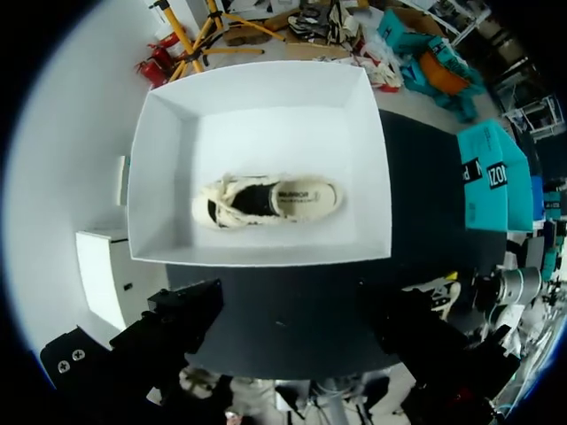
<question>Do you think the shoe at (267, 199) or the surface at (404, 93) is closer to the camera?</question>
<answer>shoe at (267, 199)</answer>
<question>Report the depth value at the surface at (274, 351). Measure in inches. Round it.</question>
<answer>14</answer>
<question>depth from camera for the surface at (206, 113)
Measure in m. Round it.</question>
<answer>0.34</answer>
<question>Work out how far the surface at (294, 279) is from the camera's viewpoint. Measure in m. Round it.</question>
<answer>0.35</answer>
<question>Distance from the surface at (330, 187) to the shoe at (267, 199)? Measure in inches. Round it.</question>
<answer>4</answer>
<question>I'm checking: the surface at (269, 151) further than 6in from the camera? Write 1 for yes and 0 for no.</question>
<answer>1</answer>
